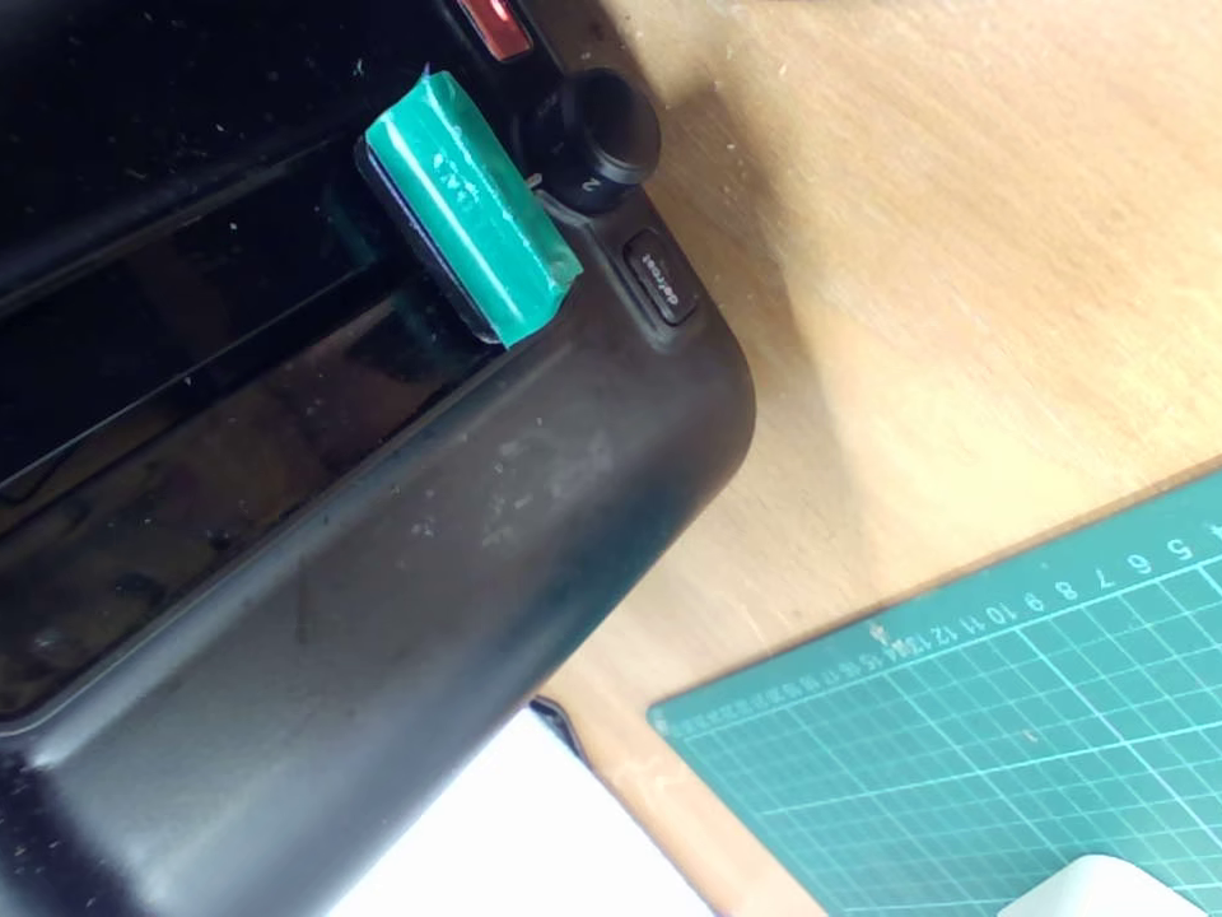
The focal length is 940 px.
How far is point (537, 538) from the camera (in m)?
0.225
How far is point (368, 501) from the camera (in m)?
0.196
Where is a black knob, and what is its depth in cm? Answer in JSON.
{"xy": [593, 125], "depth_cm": 24.0}
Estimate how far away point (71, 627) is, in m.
0.162
